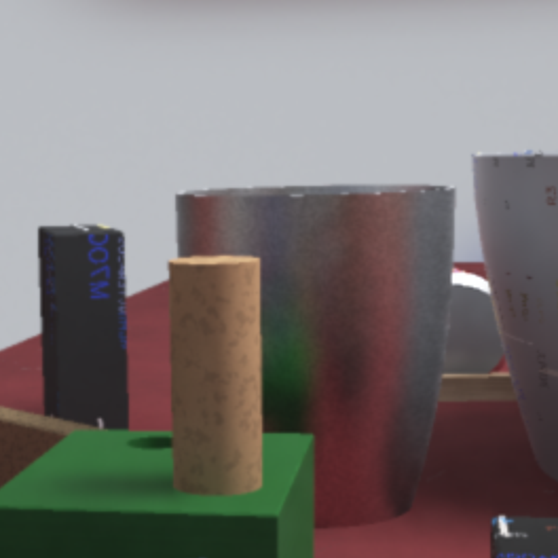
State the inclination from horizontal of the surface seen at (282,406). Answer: Approximately 81 deg.
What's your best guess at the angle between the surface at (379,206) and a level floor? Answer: Approximately 90 deg.
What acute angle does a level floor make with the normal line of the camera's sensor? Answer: Approximately 5 deg.
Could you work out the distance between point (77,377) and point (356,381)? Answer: Approximately 0.161m.
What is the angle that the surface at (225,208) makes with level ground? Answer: Approximately 90 deg.
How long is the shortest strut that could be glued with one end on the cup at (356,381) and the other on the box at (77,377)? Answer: Approximately 0.076m.
